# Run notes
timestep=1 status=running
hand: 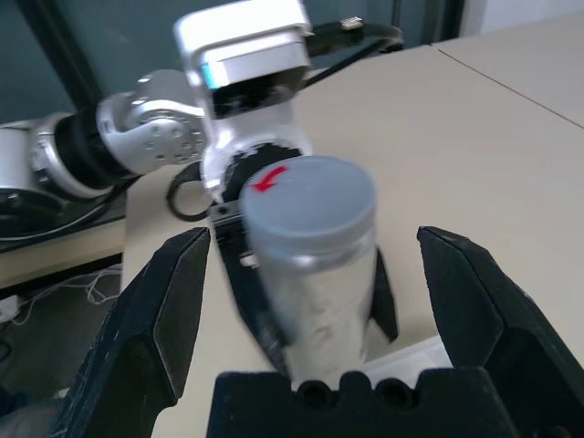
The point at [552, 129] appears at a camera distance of 0.468 meters.
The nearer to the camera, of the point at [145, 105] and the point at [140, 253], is the point at [145, 105].
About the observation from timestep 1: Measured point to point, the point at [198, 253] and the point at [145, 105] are 0.195 meters apart.
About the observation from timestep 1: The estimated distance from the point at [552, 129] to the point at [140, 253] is 0.534 meters.
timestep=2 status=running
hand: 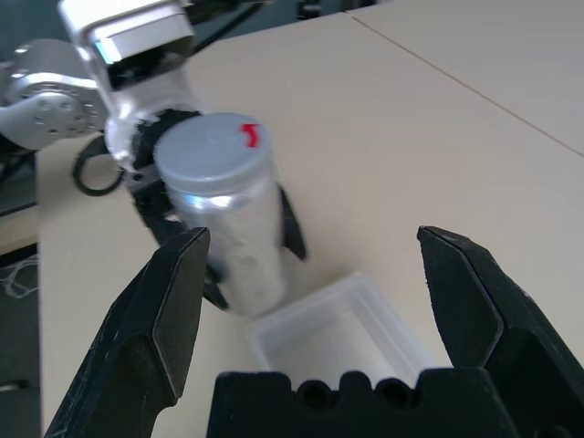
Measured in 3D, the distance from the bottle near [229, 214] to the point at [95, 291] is 0.225 meters.
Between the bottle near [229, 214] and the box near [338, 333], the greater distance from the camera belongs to the box.
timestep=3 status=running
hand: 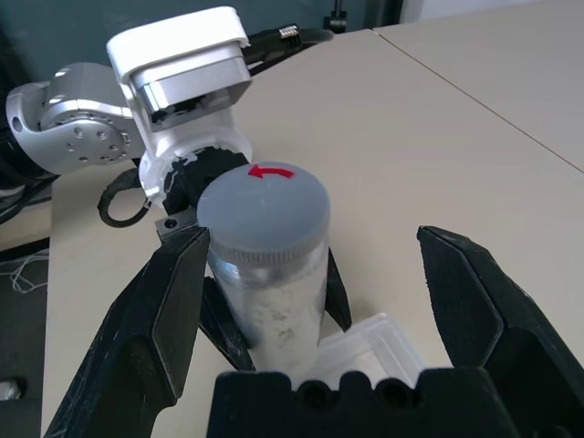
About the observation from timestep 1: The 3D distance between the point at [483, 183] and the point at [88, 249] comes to 1.216 meters.
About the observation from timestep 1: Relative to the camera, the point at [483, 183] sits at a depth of 0.400 meters.
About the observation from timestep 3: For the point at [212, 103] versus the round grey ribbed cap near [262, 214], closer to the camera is the round grey ribbed cap near [262, 214].
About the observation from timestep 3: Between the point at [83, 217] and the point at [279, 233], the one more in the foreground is the point at [279, 233].
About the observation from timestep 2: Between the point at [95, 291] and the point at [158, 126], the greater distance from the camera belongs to the point at [95, 291].
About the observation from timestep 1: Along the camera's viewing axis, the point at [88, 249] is 1.217 meters out.
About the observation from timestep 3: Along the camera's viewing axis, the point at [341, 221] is 0.370 meters out.
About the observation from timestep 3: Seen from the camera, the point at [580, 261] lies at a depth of 0.331 meters.
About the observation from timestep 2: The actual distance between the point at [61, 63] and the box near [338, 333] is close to 0.248 meters.
